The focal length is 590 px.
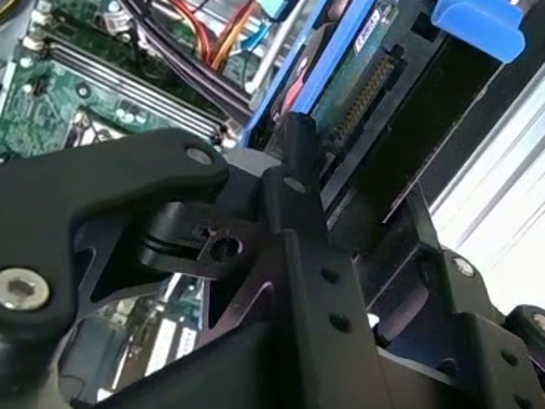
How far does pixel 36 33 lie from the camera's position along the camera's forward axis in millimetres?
396

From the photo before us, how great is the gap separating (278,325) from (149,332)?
17.92 inches

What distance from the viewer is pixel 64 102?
44.3cm

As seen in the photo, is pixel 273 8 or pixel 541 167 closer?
pixel 273 8

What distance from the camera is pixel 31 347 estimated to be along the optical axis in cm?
6.5

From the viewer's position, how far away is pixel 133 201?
0.095 meters

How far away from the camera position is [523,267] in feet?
1.676

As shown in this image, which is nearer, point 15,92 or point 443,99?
point 443,99

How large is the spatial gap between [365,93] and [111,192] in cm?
6.6

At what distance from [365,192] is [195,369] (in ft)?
0.262

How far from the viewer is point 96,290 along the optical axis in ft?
0.335

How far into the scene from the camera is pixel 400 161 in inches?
5.34

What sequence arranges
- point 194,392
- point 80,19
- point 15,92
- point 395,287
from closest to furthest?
1. point 194,392
2. point 395,287
3. point 80,19
4. point 15,92

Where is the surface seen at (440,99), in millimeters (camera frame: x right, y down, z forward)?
(36, -23, 125)

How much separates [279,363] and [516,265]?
484 millimetres

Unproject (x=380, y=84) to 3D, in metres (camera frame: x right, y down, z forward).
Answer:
(0.024, -0.027, 0.130)

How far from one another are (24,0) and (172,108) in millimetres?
121

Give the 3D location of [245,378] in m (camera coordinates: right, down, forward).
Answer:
(-0.003, 0.023, 0.076)

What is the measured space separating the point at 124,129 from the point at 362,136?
0.343 m

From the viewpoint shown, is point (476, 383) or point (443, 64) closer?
point (476, 383)

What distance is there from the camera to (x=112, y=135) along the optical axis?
1.460 feet

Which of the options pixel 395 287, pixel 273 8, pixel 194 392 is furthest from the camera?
pixel 273 8

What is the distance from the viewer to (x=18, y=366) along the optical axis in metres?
0.067
